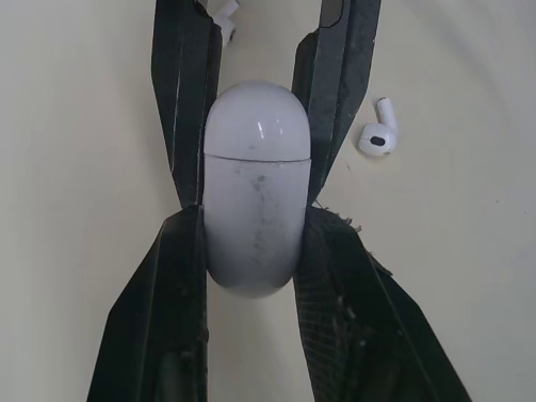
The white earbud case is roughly 2.0 cm across.
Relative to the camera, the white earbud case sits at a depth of 7.7 cm.
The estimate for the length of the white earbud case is 4.3 cm.
